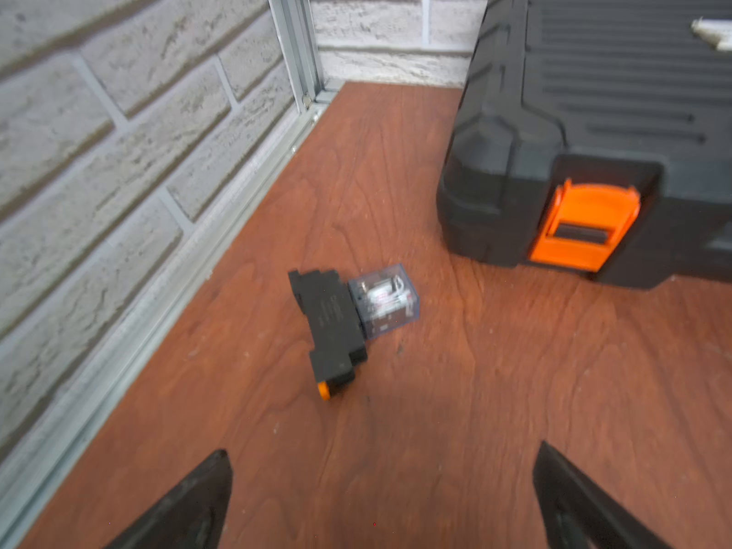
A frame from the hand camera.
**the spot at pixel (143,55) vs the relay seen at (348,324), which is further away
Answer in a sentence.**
Ranking the spot at pixel (143,55) and the relay seen at (348,324) by depth, the farther comes out as the spot at pixel (143,55).

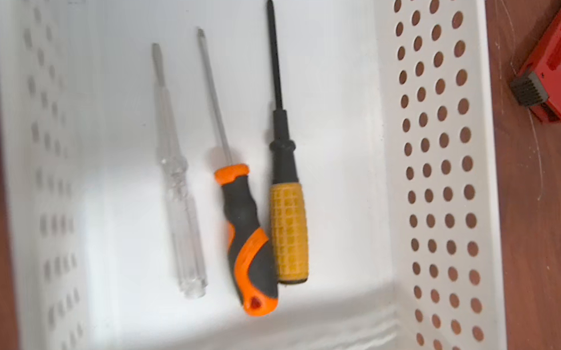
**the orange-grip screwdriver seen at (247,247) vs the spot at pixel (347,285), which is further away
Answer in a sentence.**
Ranking the orange-grip screwdriver seen at (247,247) and the spot at pixel (347,285) by depth, the farther comes out as the spot at pixel (347,285).

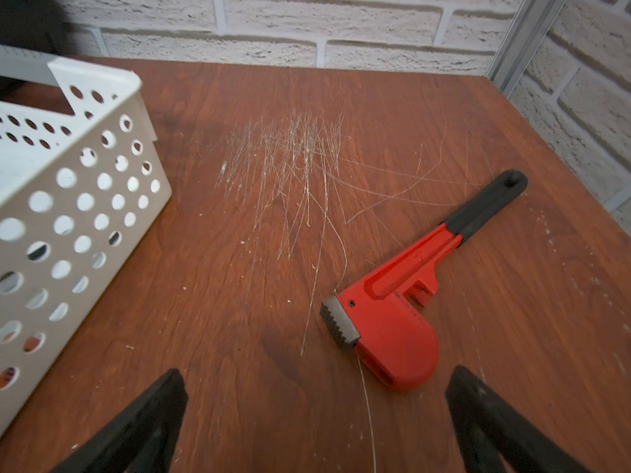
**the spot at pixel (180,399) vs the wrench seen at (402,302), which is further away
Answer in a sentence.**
Ranking the spot at pixel (180,399) and the wrench seen at (402,302) by depth, the farther comes out as the wrench seen at (402,302).

